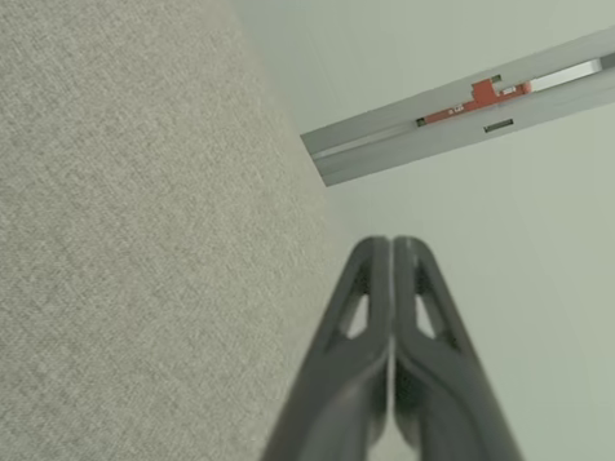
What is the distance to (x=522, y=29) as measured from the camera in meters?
0.681

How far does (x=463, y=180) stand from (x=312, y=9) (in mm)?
278

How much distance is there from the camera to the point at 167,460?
0.237 m

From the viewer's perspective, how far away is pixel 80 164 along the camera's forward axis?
0.238 meters

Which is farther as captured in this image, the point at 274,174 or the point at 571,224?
the point at 571,224

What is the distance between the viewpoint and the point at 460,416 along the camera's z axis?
69 millimetres

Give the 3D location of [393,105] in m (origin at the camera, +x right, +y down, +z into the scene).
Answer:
(0.106, -0.153, 0.760)

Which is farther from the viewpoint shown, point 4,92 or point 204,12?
point 204,12

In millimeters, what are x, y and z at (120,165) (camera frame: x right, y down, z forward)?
(-73, -26, 257)

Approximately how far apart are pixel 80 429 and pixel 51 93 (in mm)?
118

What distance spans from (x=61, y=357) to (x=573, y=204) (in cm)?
70.6

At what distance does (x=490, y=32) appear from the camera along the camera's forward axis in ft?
2.263

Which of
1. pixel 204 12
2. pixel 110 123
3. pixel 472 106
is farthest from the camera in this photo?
pixel 472 106

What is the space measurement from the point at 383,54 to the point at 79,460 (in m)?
0.614

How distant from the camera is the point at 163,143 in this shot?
28.6cm

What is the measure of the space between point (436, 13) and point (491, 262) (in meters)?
0.344

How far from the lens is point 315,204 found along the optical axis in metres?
0.436

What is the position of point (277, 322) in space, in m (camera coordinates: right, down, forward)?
(-0.015, 0.048, 0.333)

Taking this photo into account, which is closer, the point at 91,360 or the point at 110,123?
the point at 91,360

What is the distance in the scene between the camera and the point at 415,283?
9.0 centimetres

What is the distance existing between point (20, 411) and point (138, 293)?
6.5cm

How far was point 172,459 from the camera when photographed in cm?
23.9

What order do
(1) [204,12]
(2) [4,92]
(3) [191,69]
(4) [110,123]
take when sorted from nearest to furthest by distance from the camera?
(2) [4,92]
(4) [110,123]
(3) [191,69]
(1) [204,12]
